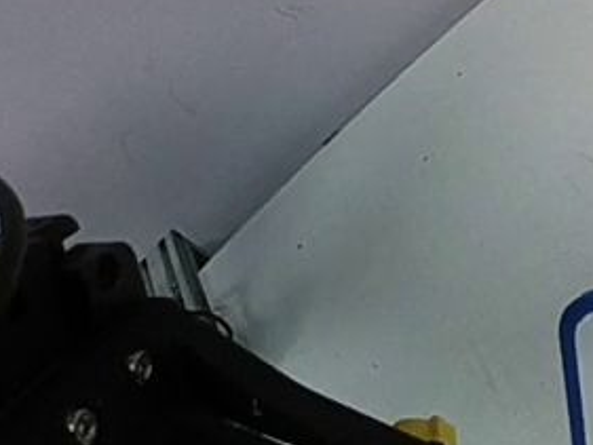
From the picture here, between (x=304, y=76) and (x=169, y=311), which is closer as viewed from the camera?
(x=169, y=311)

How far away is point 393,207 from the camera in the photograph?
0.559m

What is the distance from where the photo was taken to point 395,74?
672 mm

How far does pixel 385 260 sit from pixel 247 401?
0.401 meters

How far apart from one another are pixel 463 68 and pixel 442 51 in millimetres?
38

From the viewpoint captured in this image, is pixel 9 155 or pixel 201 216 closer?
pixel 9 155

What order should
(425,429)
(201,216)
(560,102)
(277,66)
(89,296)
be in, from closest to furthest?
(425,429), (89,296), (560,102), (277,66), (201,216)

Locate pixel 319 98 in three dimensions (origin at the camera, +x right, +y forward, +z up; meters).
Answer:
(0.020, 0.660, 0.114)

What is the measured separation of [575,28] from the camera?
526 mm

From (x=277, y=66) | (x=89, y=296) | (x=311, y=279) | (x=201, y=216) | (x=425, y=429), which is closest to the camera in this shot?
(x=425, y=429)

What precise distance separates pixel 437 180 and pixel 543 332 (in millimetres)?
163

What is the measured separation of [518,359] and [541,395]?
30mm

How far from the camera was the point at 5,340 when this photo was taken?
0.144 meters

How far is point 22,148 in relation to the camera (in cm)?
59.5

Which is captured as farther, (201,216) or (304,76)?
(201,216)

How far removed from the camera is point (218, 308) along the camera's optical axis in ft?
2.115

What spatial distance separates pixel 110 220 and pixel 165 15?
19.8 cm

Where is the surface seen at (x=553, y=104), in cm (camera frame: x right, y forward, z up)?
(18.4, 50.2, 8.9)

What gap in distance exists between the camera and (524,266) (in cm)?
45.0

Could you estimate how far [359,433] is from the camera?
4.95 inches

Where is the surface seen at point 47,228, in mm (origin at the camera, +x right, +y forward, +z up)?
(-56, 159, 0)

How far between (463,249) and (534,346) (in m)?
0.098

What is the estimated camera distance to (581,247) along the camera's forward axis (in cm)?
42.8
